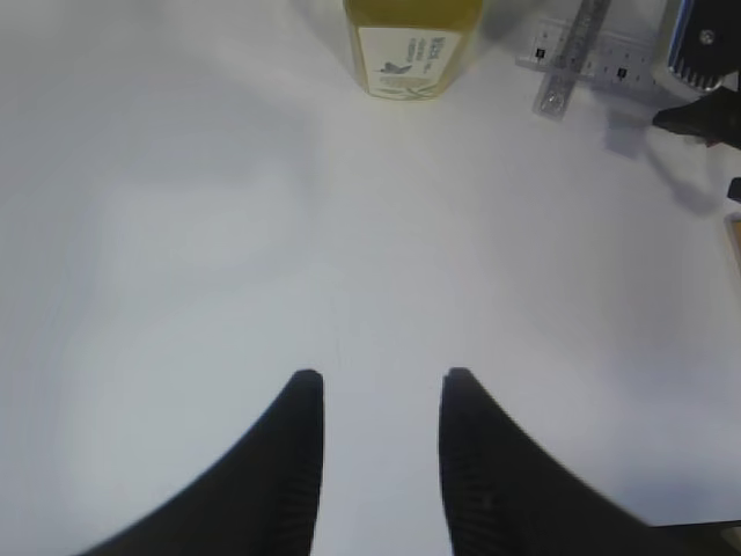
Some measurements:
1. How far do the arm's fingertips sit from the bottle near x=412, y=46? [cm] Roughly is fine. Number only.
19
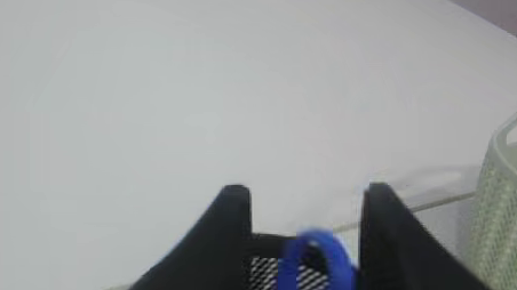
2. How far do the arm's fingertips sit from the blue-handled scissors near x=310, y=278? [cm] Roughly is fine. Number only.
7
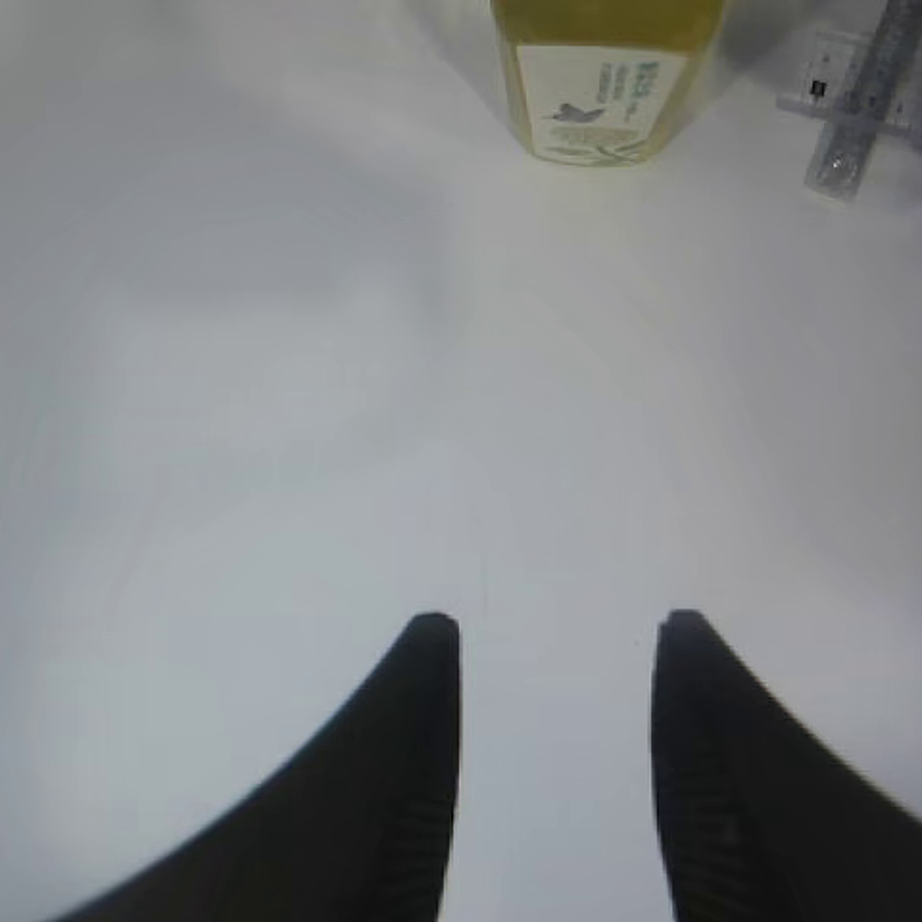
3. How far do the arm's fingertips sit from the bottle near x=606, y=79? [cm] Roughly is fine. Number only.
19
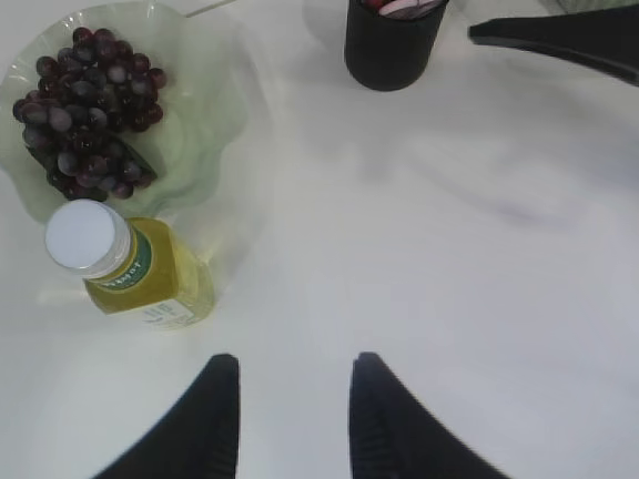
4. How far do the arm's fingertips sit from the bottle near x=140, y=273? [cm] Roughly is fine. Number only.
23
